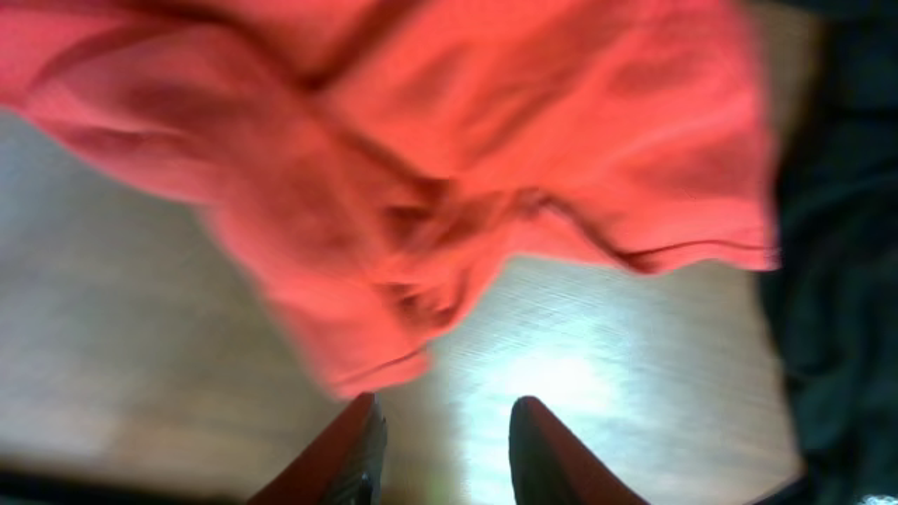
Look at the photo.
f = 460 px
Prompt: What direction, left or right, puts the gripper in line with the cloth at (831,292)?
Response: Right

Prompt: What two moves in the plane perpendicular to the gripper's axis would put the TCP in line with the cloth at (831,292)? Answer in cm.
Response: 22 cm to the right, then 6 cm down

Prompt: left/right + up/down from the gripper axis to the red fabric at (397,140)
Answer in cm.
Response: 2 cm to the left, then 3 cm up

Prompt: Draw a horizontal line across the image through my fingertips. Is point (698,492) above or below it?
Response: Below

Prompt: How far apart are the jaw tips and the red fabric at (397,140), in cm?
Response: 15 cm

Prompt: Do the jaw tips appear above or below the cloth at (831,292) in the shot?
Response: Below

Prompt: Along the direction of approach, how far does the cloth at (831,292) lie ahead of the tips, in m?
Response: 0.15 m

